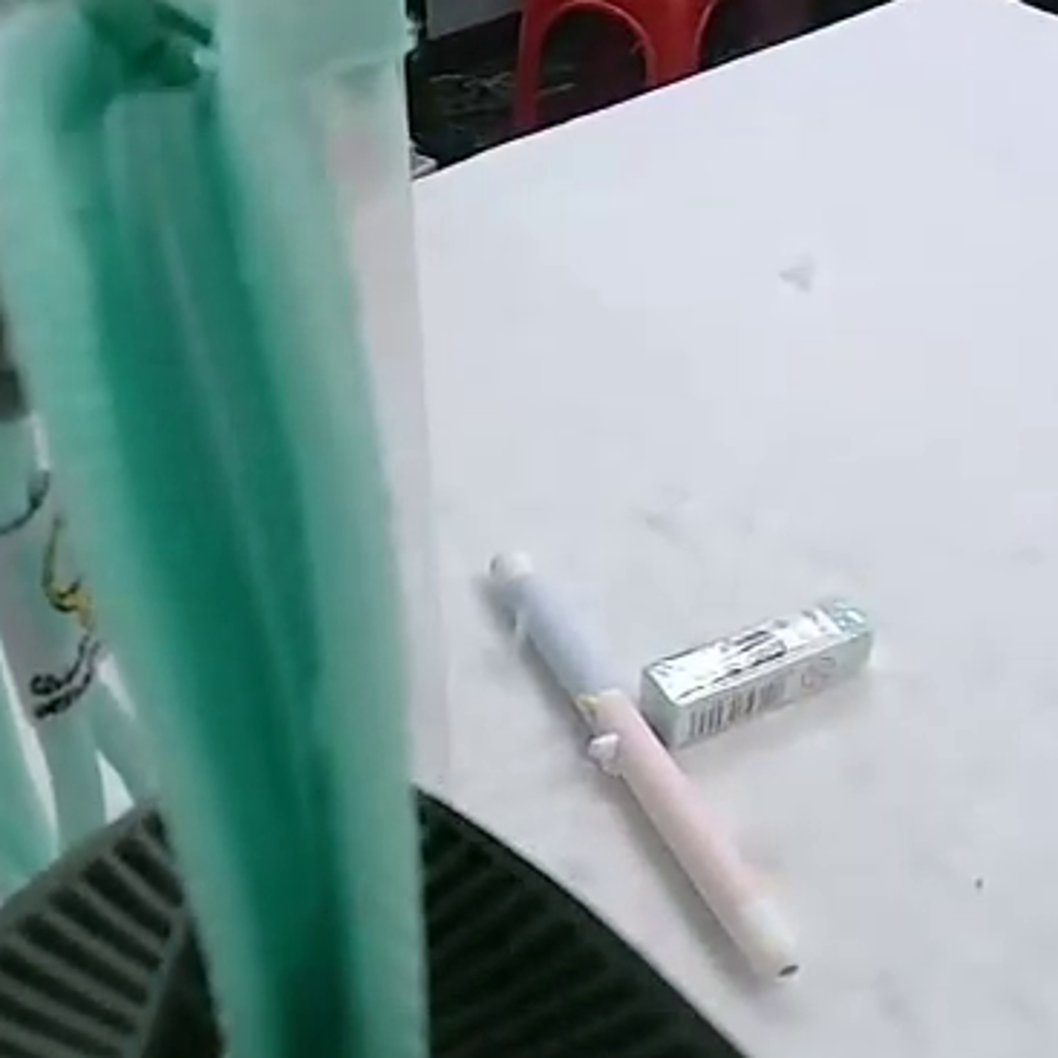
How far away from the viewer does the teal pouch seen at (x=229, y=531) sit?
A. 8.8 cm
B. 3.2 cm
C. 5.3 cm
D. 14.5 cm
A
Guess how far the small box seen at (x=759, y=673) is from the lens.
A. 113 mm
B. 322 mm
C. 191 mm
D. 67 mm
B
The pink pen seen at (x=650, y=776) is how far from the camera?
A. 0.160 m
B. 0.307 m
B
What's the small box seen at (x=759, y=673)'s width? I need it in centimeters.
2.1 cm.
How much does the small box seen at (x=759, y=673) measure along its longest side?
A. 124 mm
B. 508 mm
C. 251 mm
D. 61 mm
D
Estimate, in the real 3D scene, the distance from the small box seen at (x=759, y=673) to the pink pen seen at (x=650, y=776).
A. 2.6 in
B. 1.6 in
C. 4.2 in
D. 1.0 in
B
